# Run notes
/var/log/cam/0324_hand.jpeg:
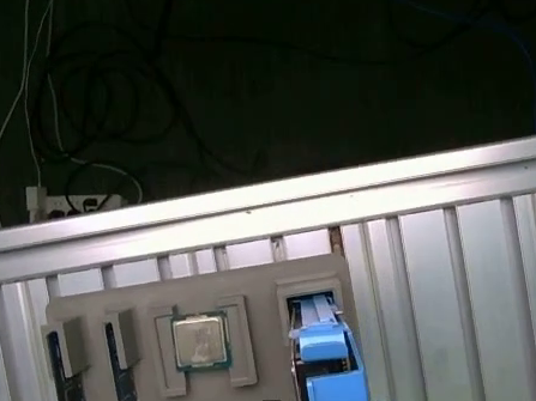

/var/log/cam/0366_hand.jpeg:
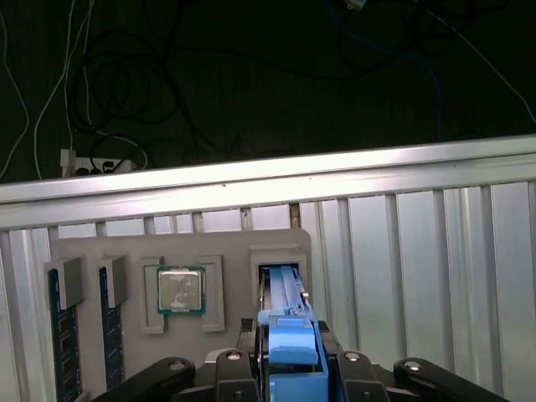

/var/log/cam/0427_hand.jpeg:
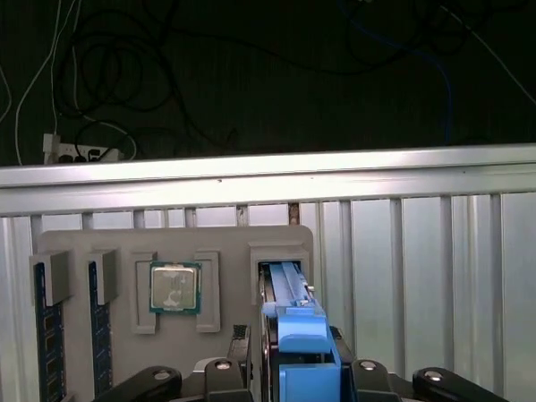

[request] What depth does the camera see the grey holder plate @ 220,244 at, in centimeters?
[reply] 26.8
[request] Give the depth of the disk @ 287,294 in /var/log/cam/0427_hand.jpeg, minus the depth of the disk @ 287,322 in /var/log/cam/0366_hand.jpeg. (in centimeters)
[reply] 4.4
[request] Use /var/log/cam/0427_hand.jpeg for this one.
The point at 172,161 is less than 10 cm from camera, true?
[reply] No.
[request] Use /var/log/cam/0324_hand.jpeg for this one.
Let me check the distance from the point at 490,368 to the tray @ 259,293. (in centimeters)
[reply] 16.8
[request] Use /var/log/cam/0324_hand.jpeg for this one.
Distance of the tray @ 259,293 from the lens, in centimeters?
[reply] 31.6
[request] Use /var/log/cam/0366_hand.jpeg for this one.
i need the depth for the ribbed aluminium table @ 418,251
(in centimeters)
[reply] 27.5
